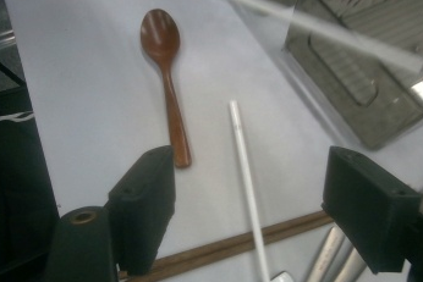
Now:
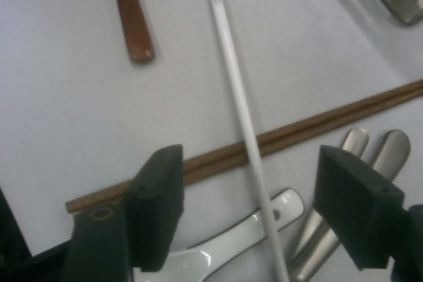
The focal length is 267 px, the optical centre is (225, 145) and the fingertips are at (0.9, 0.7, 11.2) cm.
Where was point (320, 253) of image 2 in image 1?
out of view
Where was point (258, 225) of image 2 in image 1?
out of view
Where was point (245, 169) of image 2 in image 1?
[252, 253]
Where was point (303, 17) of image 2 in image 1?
[299, 140]
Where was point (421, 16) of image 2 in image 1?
[383, 144]
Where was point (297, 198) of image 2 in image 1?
[291, 279]
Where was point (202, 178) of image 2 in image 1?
[220, 259]
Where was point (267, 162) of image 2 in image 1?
[269, 249]
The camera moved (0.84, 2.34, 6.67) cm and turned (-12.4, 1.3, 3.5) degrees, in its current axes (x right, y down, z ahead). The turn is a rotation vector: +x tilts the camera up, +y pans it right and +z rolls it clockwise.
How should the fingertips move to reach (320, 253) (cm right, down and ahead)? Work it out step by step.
Same point in image 1: out of view, so can't triangulate
Depth by eye ≈ 14.5 cm
Right of the camera = (x − centre x) × depth ÷ focal length = (320 − 225) × 14.5 ÷ 267 = 5.2 cm
Down from the camera = (y − centre y) × depth ÷ focal length = (253 − 145) × 14.5 ÷ 267 = 5.9 cm
Offset = (right, down, depth) − fingertips = (5.2, 5.9, 14.5) − (0.9, 0.7, 11.2) = (4.3, 5.2, 3.3) cm
Is that point where the fingertips would close? no
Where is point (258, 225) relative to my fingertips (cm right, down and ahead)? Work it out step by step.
Same point in image 1: out of view, so can't triangulate
Depth by eye ≈ 15.0 cm
Right of the camera = (x − centre x) × depth ÷ focal length = (258 − 225) × 15.0 ÷ 267 = 1.9 cm
Down from the camera = (y − centre y) × depth ÷ focal length = (225 − 145) × 15.0 ÷ 267 = 4.5 cm
Offset = (right, down, depth) − fingertips = (1.9, 4.5, 15.0) − (0.9, 0.7, 11.2) = (1.0, 3.8, 3.8) cm
Is that point where the fingertips would close? no
